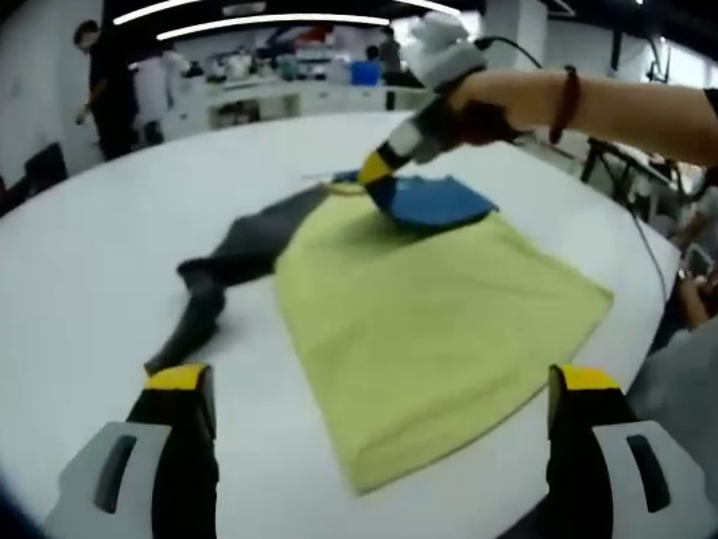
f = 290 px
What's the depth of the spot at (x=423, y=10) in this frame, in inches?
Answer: 155.2 in.
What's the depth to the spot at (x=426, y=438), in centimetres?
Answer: Its depth is about 17.5 cm.
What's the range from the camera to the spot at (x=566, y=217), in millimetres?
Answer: I'd say 437 mm.
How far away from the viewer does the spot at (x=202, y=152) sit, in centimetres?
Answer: The camera is 67.0 cm from the spot at (x=202, y=152).
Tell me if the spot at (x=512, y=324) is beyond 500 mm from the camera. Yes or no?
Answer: No.
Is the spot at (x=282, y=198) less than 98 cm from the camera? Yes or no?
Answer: Yes.
